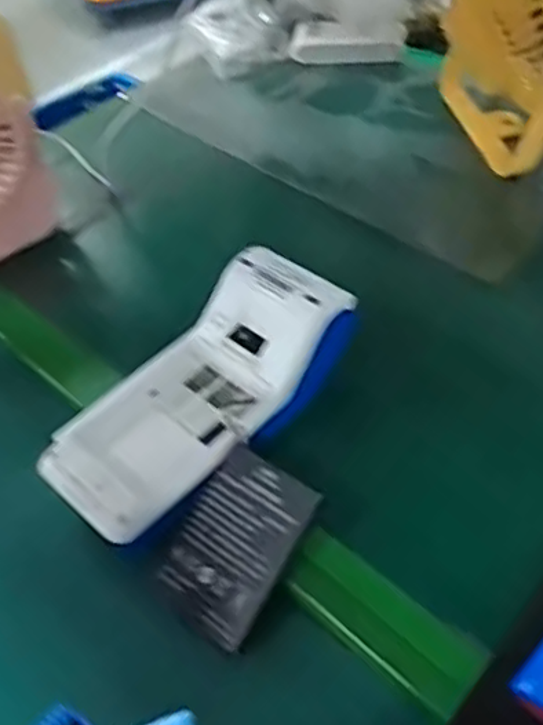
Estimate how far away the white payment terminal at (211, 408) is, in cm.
45.1
